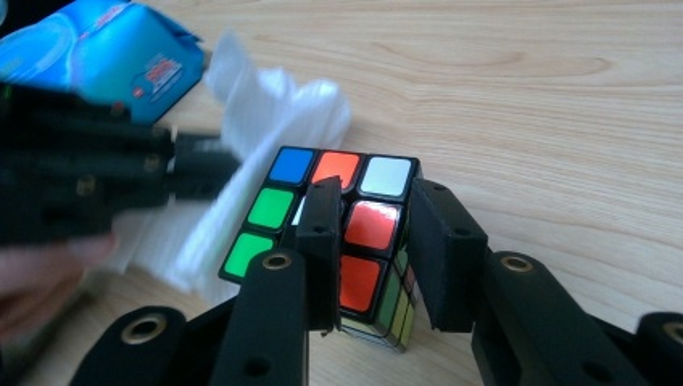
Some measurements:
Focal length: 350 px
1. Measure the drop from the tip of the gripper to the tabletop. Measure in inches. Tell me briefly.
I'd estimate 2.1 in.
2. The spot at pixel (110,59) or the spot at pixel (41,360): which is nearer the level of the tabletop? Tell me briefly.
The spot at pixel (41,360) is lower.
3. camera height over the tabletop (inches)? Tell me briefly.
It's 5.9 in up.
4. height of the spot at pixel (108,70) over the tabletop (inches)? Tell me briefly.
It's 2.0 in up.
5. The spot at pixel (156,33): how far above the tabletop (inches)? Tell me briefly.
Its height is 1.9 in.
